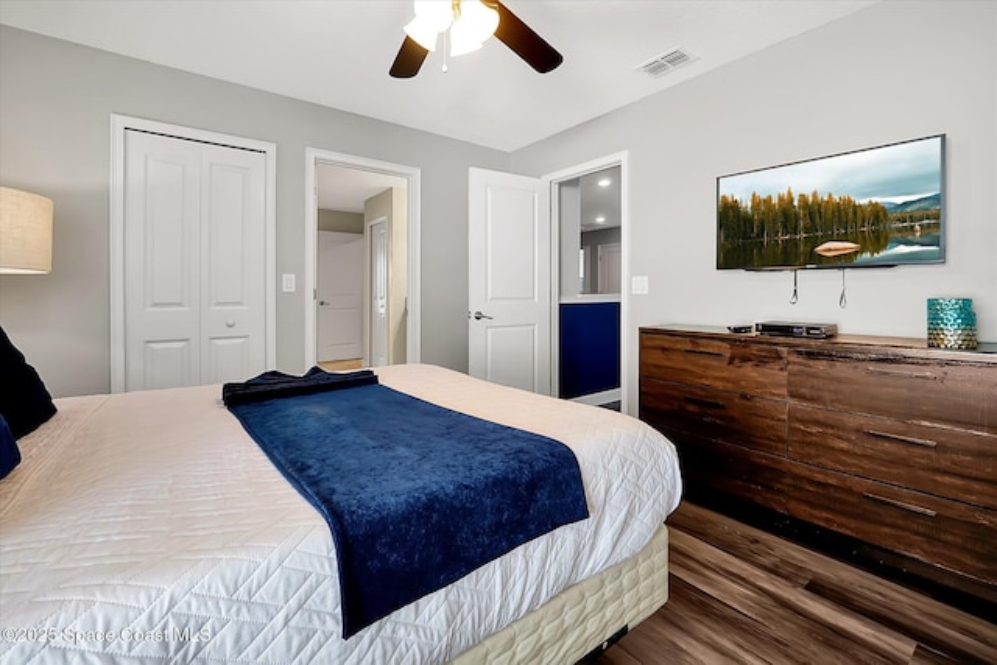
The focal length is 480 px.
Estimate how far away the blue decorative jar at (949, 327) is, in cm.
189.2
